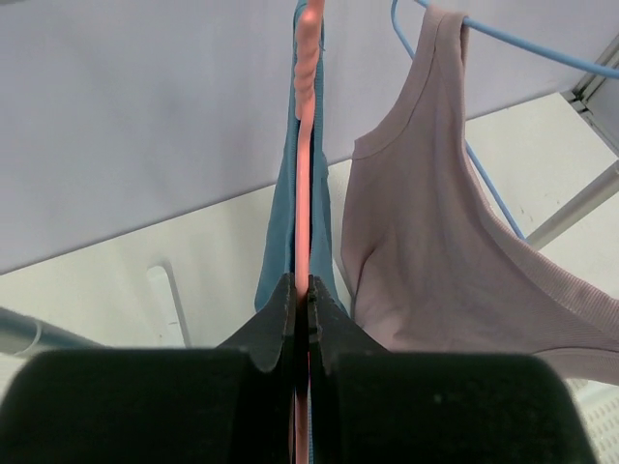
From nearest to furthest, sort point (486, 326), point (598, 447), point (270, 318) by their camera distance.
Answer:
point (270, 318) → point (486, 326) → point (598, 447)

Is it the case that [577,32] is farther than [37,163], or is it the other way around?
[577,32]

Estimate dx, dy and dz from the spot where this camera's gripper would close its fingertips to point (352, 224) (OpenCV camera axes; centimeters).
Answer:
(6.0, -3.4, 37.6)

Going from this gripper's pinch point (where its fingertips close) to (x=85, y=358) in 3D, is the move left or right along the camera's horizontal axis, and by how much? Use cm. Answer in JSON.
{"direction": "left", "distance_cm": 1.9}

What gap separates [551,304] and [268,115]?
1.316 ft

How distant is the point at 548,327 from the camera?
0.29 metres

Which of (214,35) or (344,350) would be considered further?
(214,35)

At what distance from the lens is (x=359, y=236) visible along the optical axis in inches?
20.96

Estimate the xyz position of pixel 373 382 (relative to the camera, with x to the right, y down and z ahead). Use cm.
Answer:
(0.5, 1.3, 3.3)

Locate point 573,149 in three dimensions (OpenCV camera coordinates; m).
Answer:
(0.482, -0.159, 0.686)

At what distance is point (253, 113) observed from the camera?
1.659 feet

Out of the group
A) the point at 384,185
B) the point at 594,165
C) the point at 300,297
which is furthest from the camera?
the point at 594,165

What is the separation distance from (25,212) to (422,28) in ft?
1.74

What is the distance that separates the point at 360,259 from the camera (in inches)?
21.76

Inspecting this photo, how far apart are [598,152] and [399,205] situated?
0.51m

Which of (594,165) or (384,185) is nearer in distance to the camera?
(384,185)

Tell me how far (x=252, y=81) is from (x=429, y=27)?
250 millimetres

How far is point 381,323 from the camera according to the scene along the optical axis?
1.725 feet

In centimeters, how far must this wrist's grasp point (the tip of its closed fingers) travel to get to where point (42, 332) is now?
16.1

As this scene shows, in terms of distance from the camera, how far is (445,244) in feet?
1.20

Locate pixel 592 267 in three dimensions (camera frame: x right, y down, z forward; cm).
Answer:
(44.1, 5.0, 58.4)

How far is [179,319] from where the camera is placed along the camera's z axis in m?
0.55

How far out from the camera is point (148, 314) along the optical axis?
56.4 cm

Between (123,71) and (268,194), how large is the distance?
0.31 meters

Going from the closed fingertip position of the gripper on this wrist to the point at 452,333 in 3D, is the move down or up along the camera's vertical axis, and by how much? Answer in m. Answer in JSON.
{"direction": "down", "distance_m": 0.095}

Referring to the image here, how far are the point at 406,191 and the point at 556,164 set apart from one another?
44.9cm

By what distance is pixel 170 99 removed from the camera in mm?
435
